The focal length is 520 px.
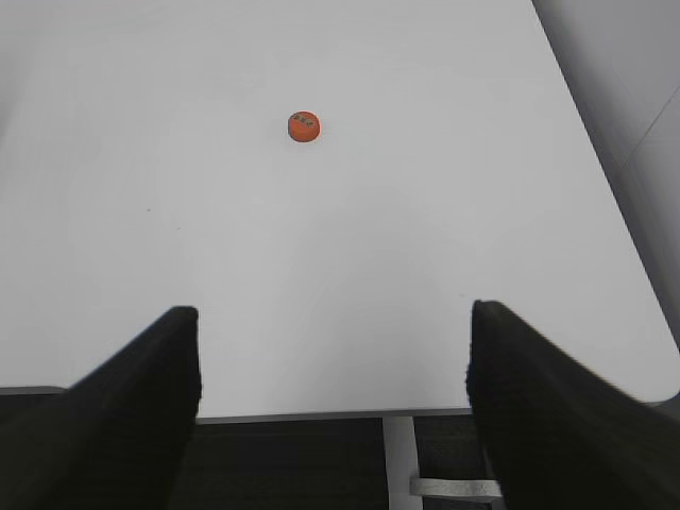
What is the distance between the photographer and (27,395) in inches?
14.04

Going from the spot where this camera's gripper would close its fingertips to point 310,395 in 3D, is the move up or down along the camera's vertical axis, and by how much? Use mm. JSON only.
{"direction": "down", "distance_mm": 83}

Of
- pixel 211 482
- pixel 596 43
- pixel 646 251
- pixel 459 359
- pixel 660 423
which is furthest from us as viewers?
pixel 211 482

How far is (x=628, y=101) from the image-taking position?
487 millimetres

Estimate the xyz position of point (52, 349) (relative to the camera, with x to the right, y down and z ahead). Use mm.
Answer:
(-200, 78, 364)

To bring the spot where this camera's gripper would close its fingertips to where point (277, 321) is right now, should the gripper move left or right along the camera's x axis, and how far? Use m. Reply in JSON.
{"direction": "left", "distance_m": 0.046}

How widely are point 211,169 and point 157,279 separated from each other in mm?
113

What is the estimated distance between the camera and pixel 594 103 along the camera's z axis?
1.767 feet

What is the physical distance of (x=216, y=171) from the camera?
456mm

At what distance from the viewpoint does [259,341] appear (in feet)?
1.23

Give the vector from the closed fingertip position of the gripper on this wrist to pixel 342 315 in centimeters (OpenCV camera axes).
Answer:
(0.1, 3.4, 26.6)

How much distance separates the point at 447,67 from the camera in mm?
548

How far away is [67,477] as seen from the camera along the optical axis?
6.4cm

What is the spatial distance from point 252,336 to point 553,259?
0.805 feet

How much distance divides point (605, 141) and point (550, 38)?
172 millimetres

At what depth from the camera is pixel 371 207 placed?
17.44 inches

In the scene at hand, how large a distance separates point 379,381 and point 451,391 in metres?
0.05

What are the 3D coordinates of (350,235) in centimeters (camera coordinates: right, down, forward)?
(0.6, 0.0, 42.7)

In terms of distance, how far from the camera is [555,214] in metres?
0.45

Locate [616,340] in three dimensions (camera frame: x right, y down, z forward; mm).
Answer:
(202, 77, 387)

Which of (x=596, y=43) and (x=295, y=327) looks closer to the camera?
(x=295, y=327)

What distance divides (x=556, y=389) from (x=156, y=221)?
0.39 m

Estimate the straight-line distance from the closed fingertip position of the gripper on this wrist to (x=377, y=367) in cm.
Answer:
25.6

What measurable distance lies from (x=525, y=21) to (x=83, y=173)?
0.49 meters

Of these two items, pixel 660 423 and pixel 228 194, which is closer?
pixel 660 423

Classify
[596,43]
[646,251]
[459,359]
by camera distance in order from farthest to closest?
1. [596,43]
2. [646,251]
3. [459,359]

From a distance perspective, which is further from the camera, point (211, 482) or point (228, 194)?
point (211, 482)
